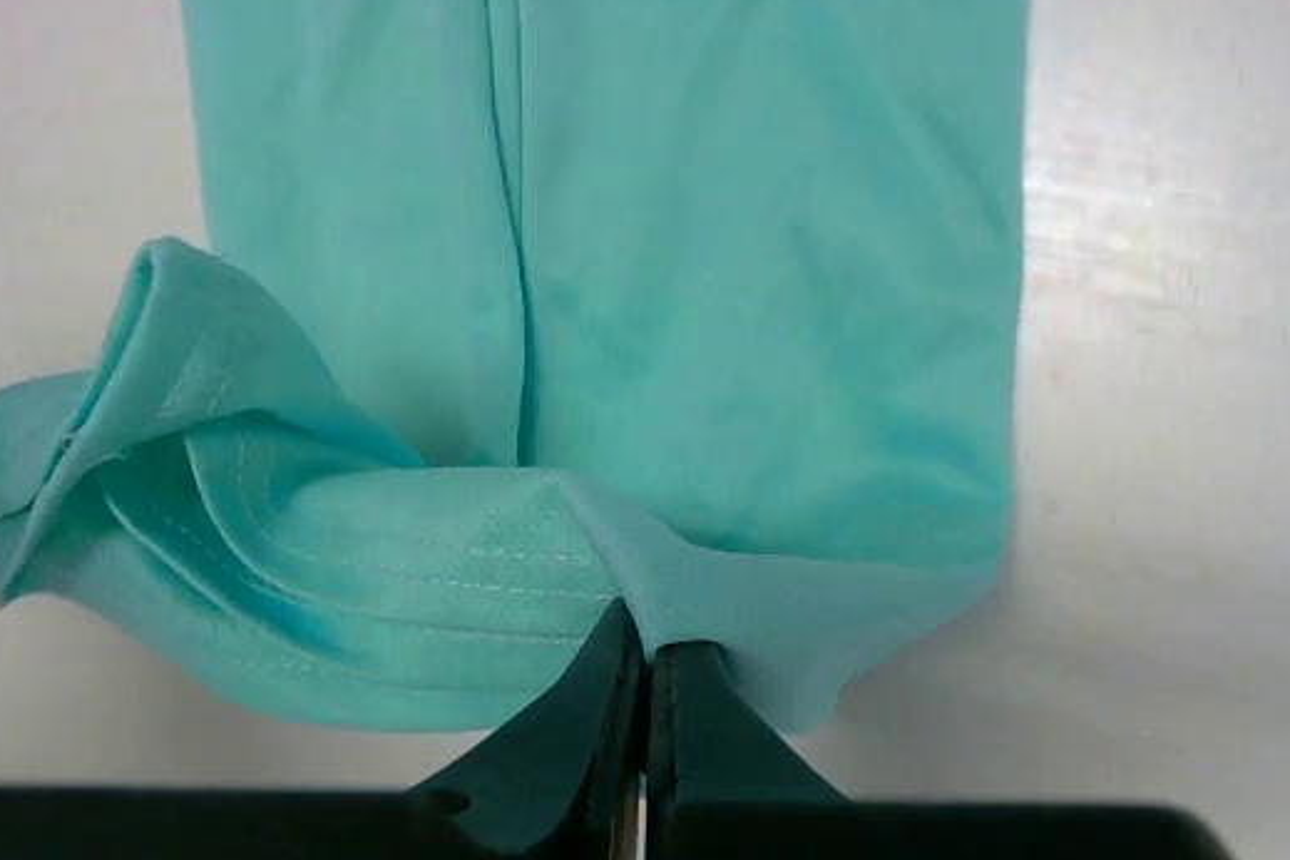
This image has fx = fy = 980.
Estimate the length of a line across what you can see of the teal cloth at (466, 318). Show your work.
Actual size ≈ 18.3 cm
Endpoints: (118, 318), (1015, 318)
Size in the image = 1015 − 118 = 897 px
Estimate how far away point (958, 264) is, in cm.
22.7
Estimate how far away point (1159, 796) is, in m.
0.23
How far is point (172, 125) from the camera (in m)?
0.28
